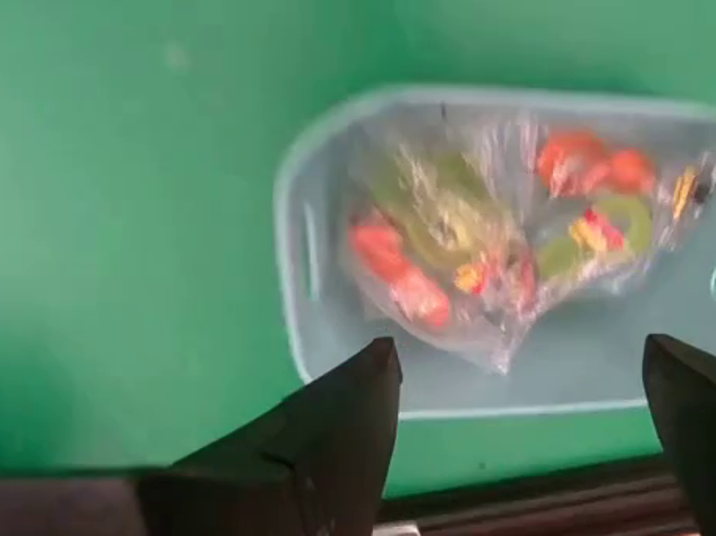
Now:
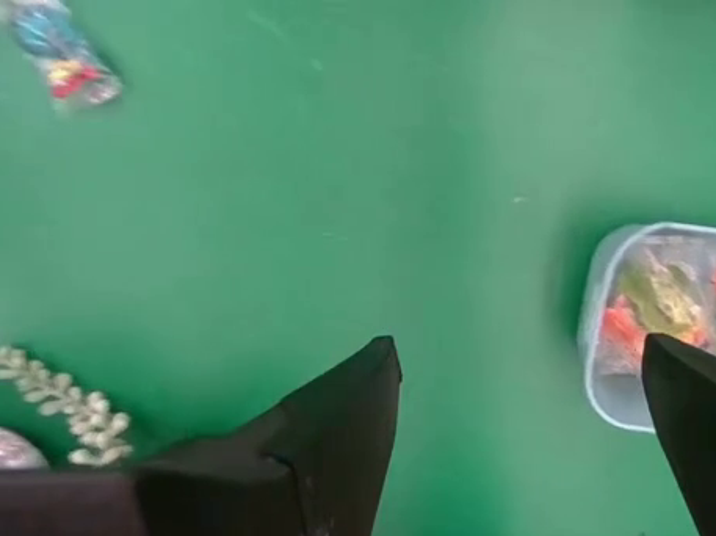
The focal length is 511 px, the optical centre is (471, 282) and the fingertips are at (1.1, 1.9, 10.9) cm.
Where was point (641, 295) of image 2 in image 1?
[406, 209]
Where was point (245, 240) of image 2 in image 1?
out of view
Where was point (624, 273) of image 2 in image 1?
[374, 173]
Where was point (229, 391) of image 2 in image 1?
out of view
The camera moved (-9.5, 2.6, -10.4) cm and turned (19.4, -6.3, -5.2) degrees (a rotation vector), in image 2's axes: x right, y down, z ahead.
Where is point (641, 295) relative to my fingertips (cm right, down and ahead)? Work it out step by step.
In image 1: (406, 209)
Lens distortion: small
Corrected for the turn = (406, 209) rotated by (-19.4, 6.3, 5.2) degrees = (462, 381)
Disparity in x = 462 - 641 = -179 px
Pixels from centre = 462 - 471 = -9 px
Depth = (focal length * move right - pixels from centre * move ahead) / disparity = (511 * (-9.5) - (-9) * (-10.4)) / (-179) = (-4854.5 - 93.6) / (-179) = -4948.1 / (-179) = 27.6 cm
Right of the camera = (x - centre x) * depth / focal length = (641 - 471) * 27.6 / 511 = 9.2 cm
Down from the camera = (y - centre y) * depth / focal length = (295 - 282) * 27.6 / 511 = 0.7 cm
From the fingertips = (right, down, depth) - fingertips = (9.2, 0.7, 27.6) - (1.1, 1.9, 10.9) = (8.1, -1.2, 16.7) cm
Would the fingertips close on that exact spot? no
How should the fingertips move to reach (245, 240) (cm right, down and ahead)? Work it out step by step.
In image 1: out of view, so can't triangulate
Depth ~ 28.5 cm
Right of the camera = (x - centre x) * depth / focal length = (245 - 471) * 28.5 / 511 = -12.6 cm
Down from the camera = (y - centre y) * depth / focal length = (240 - 282) * 28.5 / 511 = -2.3 cm
From the fingertips = (right, down, depth) - fingertips = (-12.6, -2.3, 28.5) - (1.1, 1.9, 10.9) = (-13.7, -4.2, 17.6) cm
Would the fingertips close on that exact spot? no
